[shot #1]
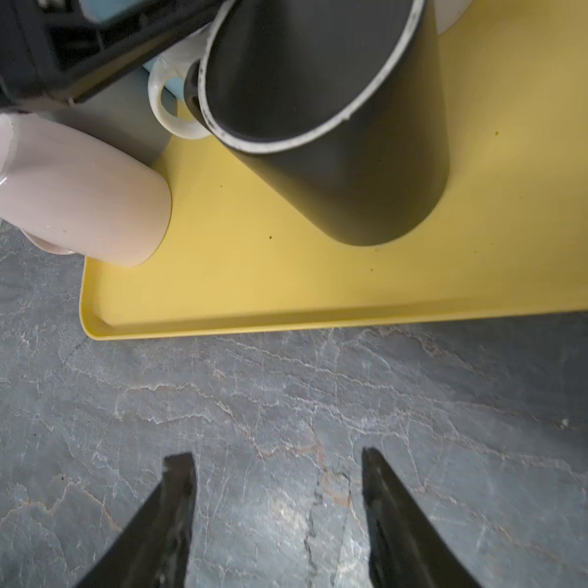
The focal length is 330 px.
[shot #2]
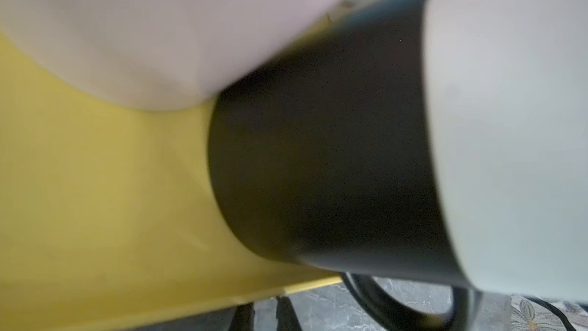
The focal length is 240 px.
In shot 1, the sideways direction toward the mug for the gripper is left.
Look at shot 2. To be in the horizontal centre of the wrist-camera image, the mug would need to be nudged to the left.
